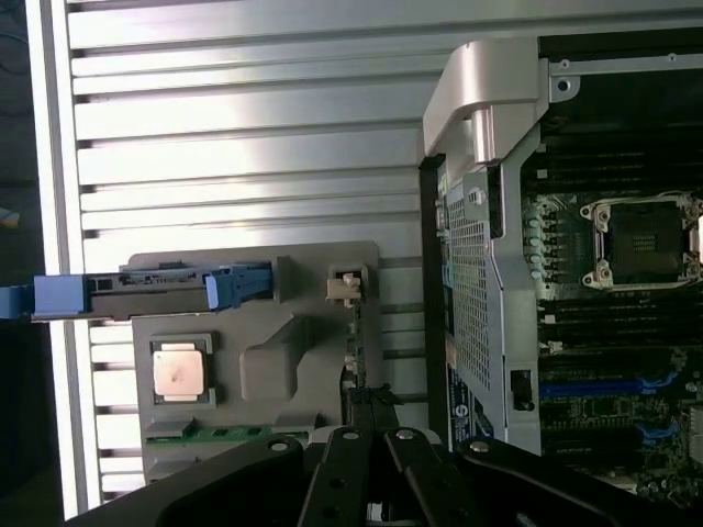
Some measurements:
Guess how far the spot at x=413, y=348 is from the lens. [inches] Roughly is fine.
~15in
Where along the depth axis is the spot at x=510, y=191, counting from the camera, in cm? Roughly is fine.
~22cm
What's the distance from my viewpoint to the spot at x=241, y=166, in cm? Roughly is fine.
~38cm
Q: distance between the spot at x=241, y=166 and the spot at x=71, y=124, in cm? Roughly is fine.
~16cm
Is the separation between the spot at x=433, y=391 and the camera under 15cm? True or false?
False
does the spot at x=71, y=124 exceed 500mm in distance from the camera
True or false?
False
